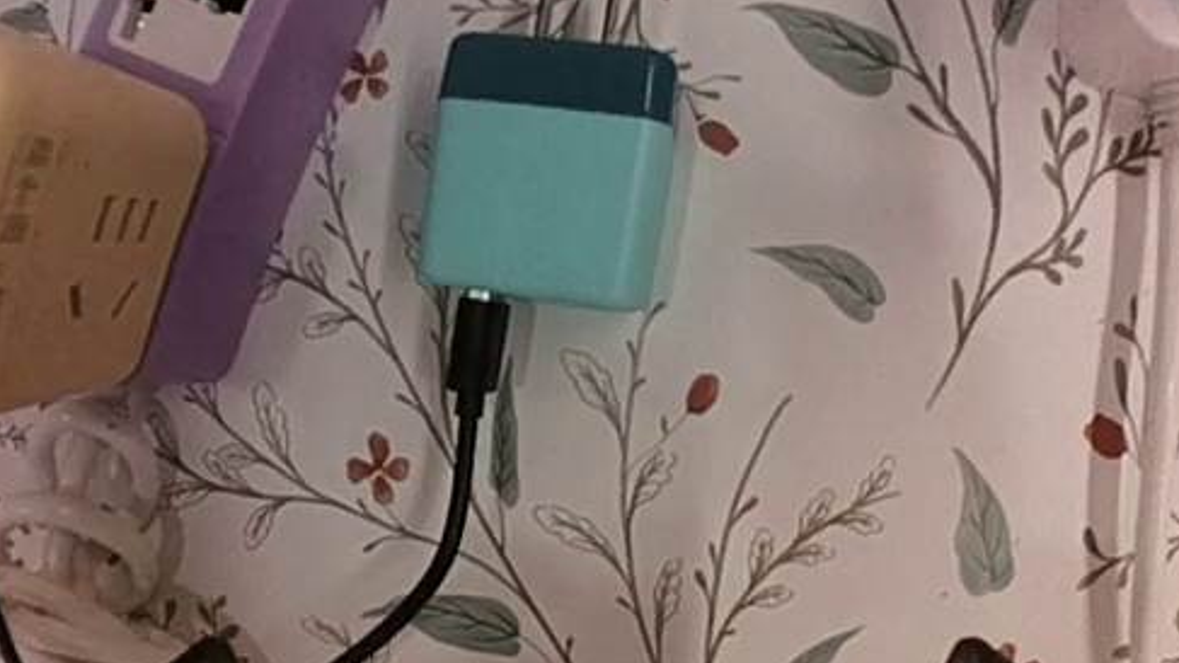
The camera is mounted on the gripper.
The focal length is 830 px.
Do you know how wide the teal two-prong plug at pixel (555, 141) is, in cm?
about 4.0 centimetres

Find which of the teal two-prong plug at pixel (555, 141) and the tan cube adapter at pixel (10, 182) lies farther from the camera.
the teal two-prong plug

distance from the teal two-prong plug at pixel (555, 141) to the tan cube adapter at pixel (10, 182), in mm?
about 84 millimetres

